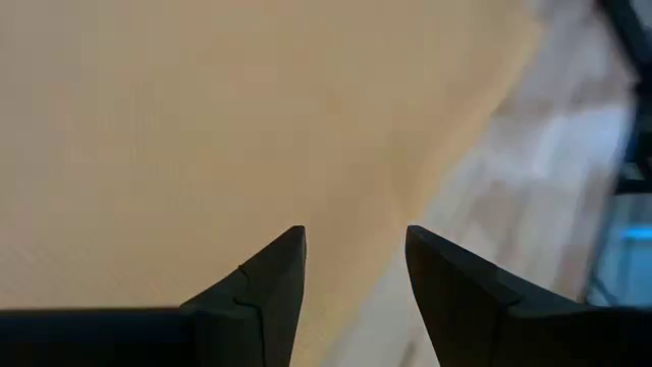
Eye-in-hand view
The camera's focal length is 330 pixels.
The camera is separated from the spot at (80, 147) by 15.5 centimetres.
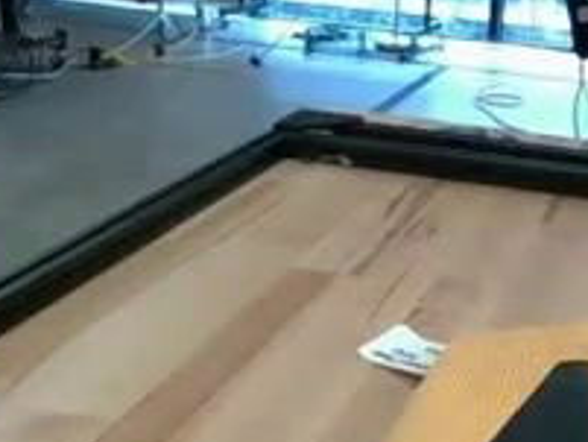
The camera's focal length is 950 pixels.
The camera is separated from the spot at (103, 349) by 51.2 centimetres.
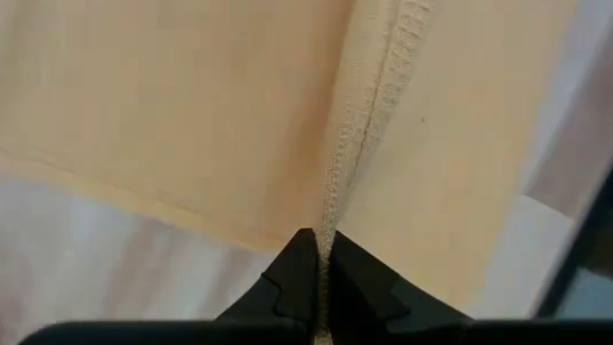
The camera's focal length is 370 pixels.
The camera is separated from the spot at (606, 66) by 29.1 centimetres.
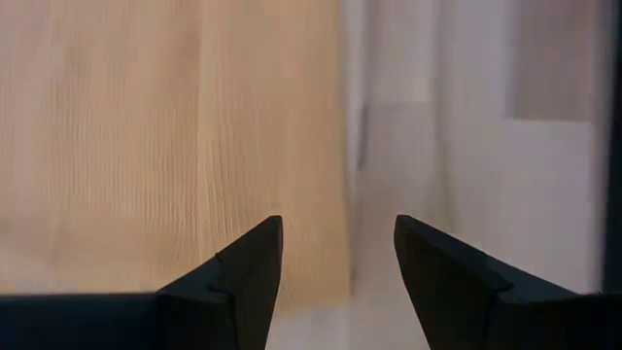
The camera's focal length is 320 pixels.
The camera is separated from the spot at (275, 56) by 20.8 centimetres.
